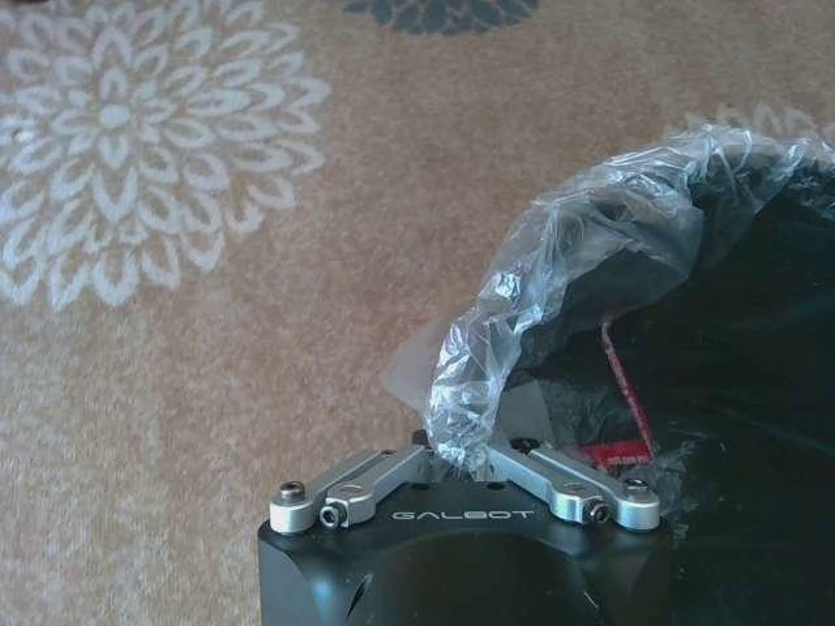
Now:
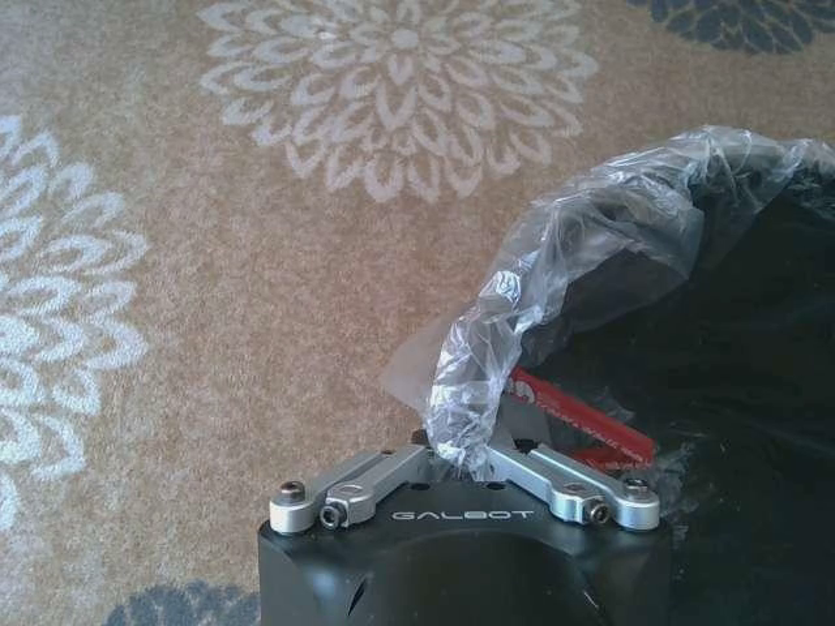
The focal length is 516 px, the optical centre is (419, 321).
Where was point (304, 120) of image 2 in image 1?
[14, 239]
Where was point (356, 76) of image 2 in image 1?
[66, 172]
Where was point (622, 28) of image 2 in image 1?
[348, 39]
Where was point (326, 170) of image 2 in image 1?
[49, 287]
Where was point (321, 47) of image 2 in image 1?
[20, 150]
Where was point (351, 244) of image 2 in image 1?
[92, 362]
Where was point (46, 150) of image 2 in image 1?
out of view
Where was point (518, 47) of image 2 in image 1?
[241, 91]
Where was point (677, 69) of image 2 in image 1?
[412, 67]
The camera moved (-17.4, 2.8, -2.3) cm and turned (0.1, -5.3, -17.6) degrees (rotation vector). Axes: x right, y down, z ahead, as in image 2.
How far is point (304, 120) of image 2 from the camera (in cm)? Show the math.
In image 1: (14, 239)
Lens distortion: small
Corrected for the turn = (14, 239) rotated by (-0.1, 5.3, 17.6) degrees = (125, 141)
Shift in x = 125 - 304 = -179 px
Pixels from centre = 125 - 419 = -294 px
Depth = (focal length * move right - pixels from centre * move ahead) / shift = (516 * (-17.4) - (-294) * (-2.3)) / (-179) = (-8978.4 - 676.2) / (-179) = -9654.6 / (-179) = 53.9 cm
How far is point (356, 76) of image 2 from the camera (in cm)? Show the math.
In image 1: (66, 172)
Lens distortion: small
Corrected for the turn = (66, 172) rotated by (-0.1, 5.3, 17.6) degrees = (188, 93)
Shift in x = 188 - 356 = -168 px
Pixels from centre = 188 - 419 = -231 px
Depth = (focal length * move right - pixels from centre * move ahead) / shift = (516 * (-17.4) - (-231) * (-2.3)) / (-168) = (-8978.4 - 531.3) / (-168) = -9509.7 / (-168) = 56.6 cm
